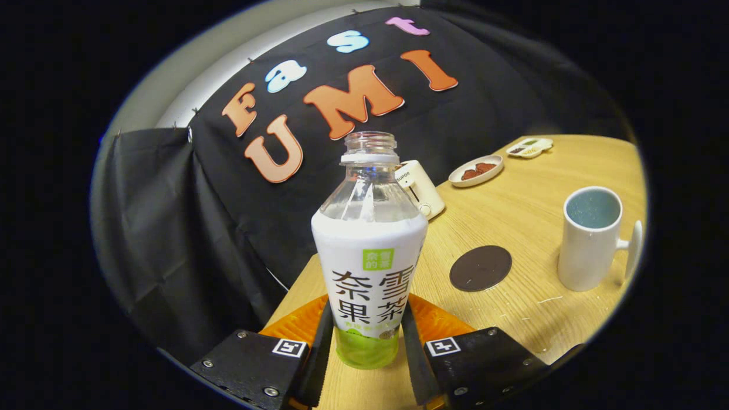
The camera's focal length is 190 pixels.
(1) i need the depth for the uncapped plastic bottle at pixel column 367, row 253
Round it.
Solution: 8 centimetres.
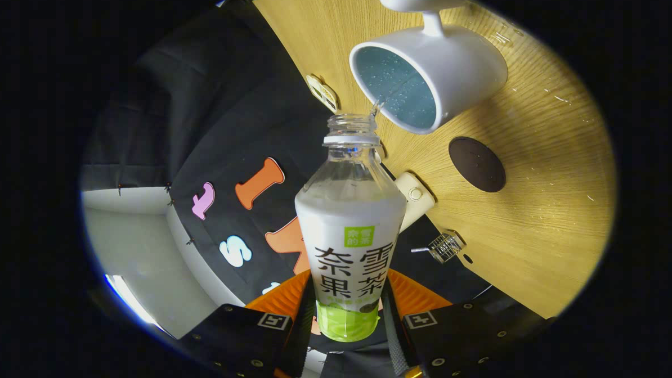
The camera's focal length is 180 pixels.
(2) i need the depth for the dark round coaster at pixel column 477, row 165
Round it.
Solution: 18 centimetres.
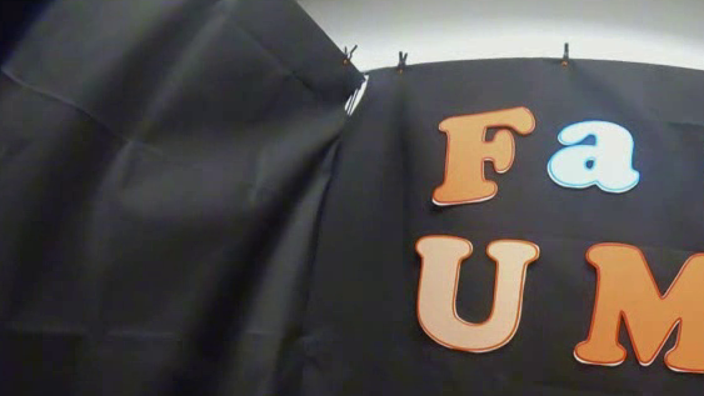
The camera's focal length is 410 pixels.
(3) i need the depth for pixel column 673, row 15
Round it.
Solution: 129 centimetres.
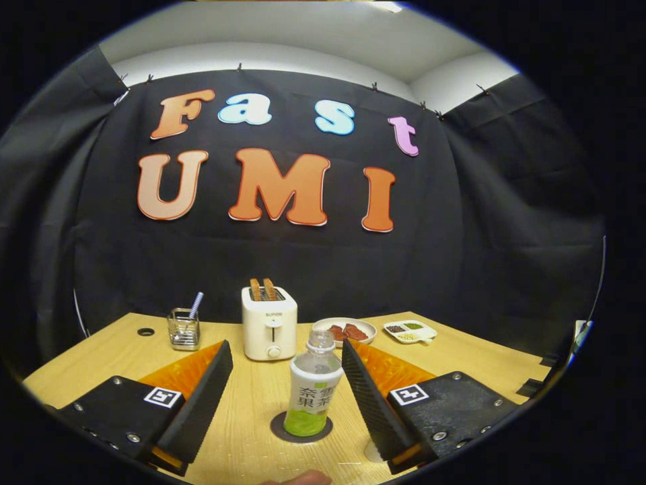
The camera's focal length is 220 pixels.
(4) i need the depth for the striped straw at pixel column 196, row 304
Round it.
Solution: 46 centimetres.
